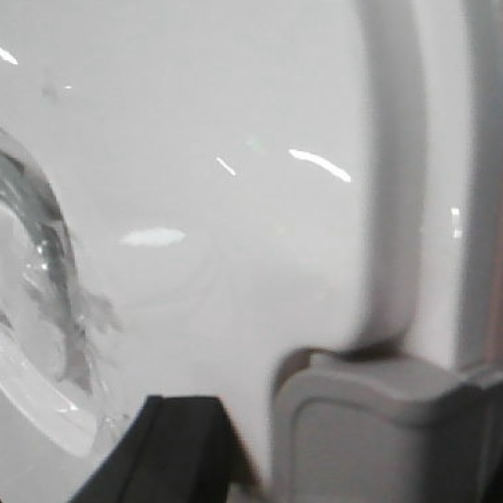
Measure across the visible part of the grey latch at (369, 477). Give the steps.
Physical size ≈ 3.2 cm
Edges: (273, 477), (490, 477)
Apparent size = 490 - 273 = 217 px
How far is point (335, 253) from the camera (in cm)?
8.8
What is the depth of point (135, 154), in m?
0.115
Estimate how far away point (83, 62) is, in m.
0.117
